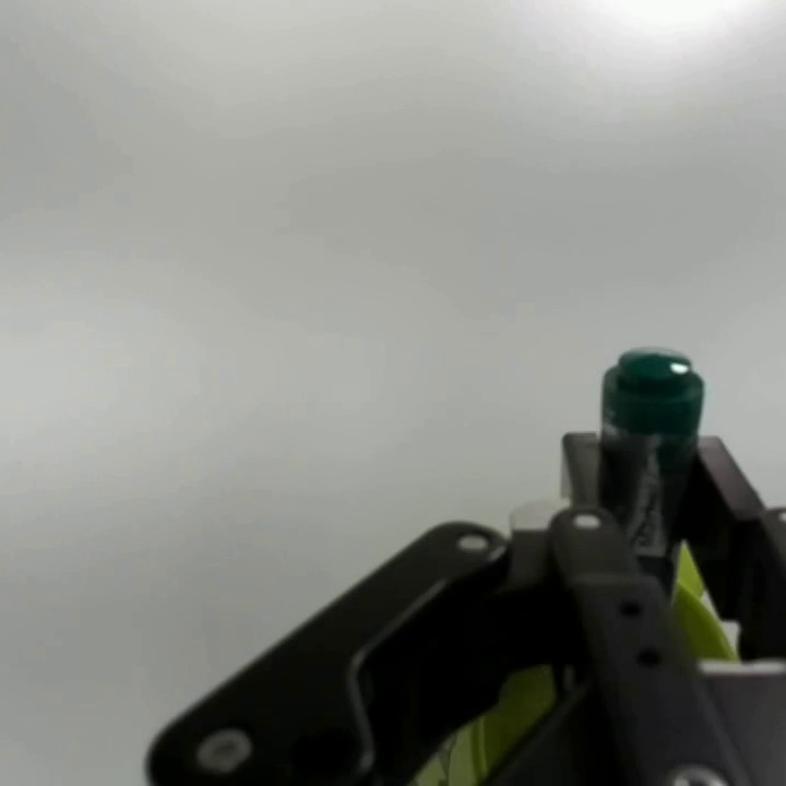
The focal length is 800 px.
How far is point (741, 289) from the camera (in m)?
0.42
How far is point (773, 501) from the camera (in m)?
0.38
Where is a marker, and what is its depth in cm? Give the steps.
Position in the image: (652, 385)
Endpoints: (600, 460), (689, 472)
Size in pixels = √((689 − 600)² + (472 − 460)²) = 90 px
Real size ≈ 1.7 cm
Depth = focal length × real size / size in pixels = 800 × 1.7 / 90 = 15.1 cm
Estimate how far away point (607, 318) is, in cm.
36.8
